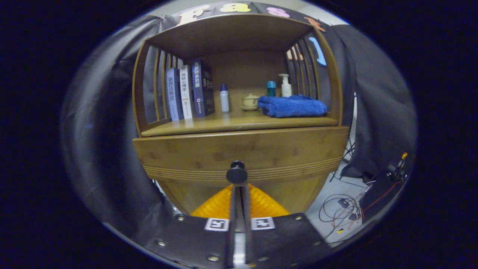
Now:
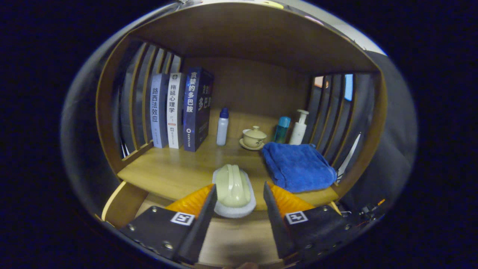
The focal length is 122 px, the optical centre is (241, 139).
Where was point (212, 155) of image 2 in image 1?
[220, 119]
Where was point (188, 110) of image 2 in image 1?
[196, 86]
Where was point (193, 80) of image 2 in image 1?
[197, 67]
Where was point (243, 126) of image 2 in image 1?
[241, 97]
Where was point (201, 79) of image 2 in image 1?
[202, 66]
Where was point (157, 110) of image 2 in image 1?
[173, 91]
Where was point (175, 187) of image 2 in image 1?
[190, 125]
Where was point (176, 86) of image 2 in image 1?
[185, 74]
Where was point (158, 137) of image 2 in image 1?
[175, 111]
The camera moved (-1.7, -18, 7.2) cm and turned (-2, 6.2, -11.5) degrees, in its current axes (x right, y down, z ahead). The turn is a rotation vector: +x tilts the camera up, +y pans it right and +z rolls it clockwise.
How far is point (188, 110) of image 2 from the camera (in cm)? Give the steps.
In image 1: (196, 86)
Lens distortion: too large to triangulate
Depth by eye: about 28.8 cm
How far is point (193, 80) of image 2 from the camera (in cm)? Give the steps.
In image 1: (197, 67)
Lens distortion: too large to triangulate
Depth by eye: about 25.9 cm
